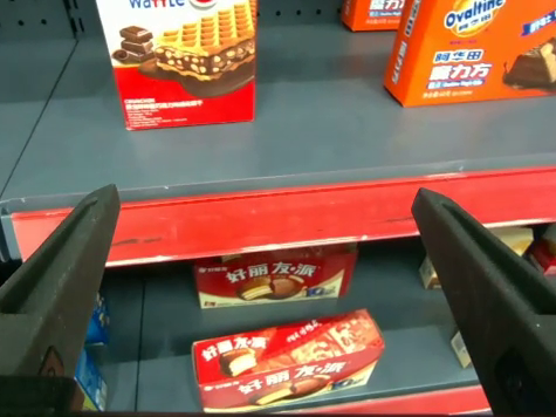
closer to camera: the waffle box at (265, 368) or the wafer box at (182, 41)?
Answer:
wafer box
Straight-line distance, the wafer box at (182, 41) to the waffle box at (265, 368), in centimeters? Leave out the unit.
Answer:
39.3
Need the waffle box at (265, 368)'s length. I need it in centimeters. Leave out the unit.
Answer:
24.9
